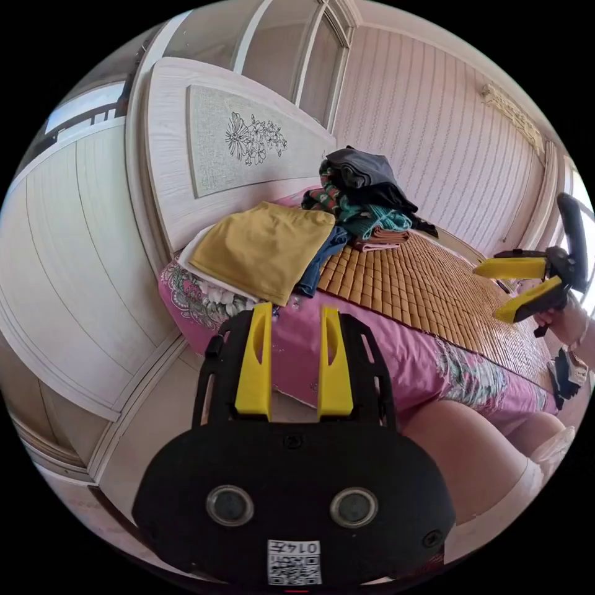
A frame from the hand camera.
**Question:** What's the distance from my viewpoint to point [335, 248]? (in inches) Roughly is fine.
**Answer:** 20 inches.

